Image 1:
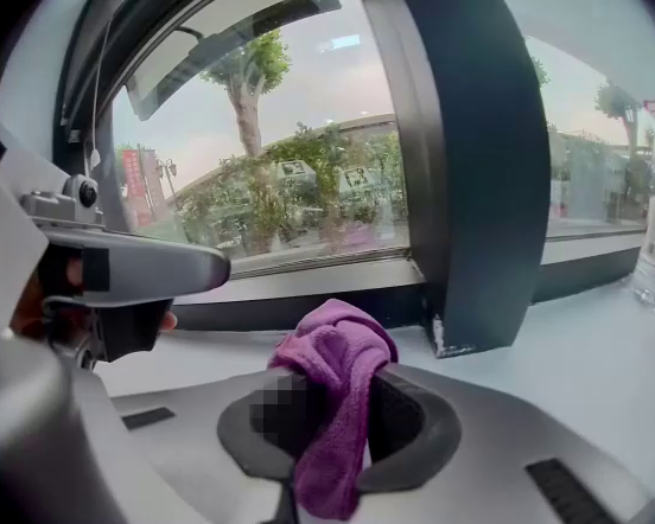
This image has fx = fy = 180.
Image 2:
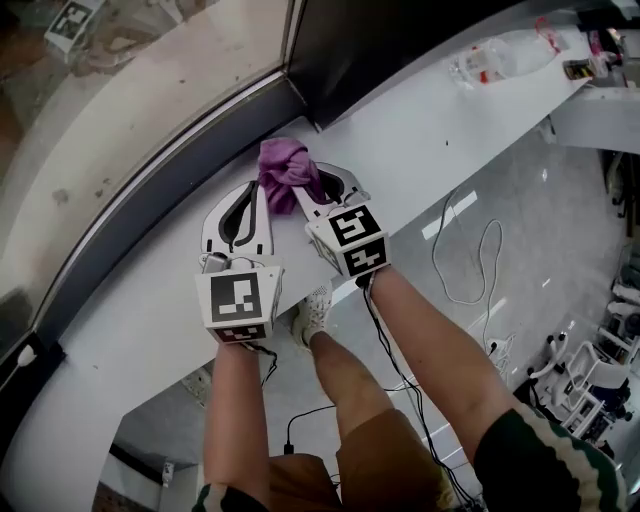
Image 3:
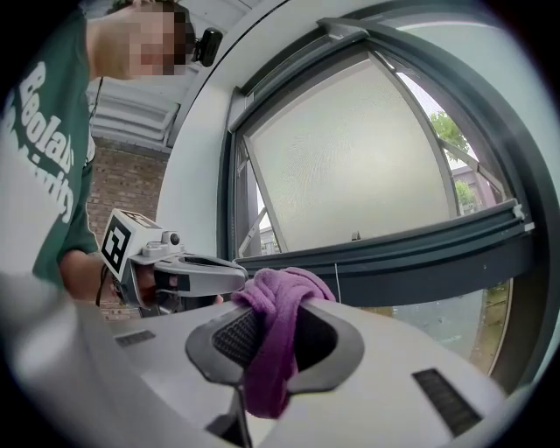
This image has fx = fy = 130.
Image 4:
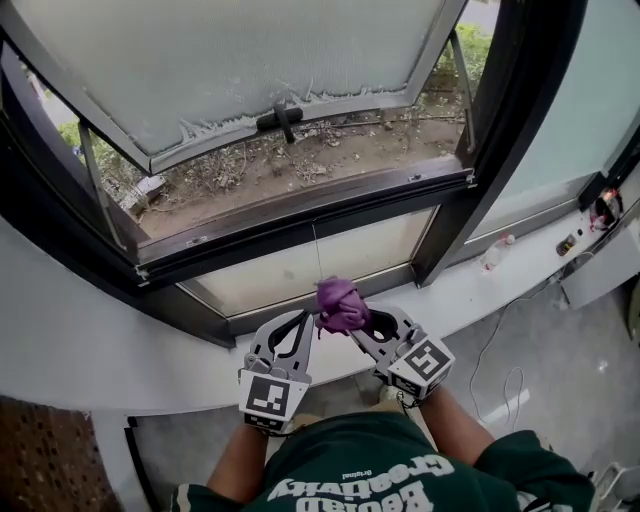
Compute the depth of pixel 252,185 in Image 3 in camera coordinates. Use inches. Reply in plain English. The camera is 27.6 in from pixel 252,185 in Image 3.
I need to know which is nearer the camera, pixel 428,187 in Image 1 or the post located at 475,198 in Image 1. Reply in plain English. Looks like the post located at 475,198 in Image 1.
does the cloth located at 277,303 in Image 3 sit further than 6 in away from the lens no
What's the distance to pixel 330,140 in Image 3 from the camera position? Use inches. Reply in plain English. 18.2 in.
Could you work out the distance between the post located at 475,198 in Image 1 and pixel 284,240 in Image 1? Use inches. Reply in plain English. Somewhere around 9.5 in.
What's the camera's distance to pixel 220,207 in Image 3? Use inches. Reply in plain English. Depth: 22.4 in.
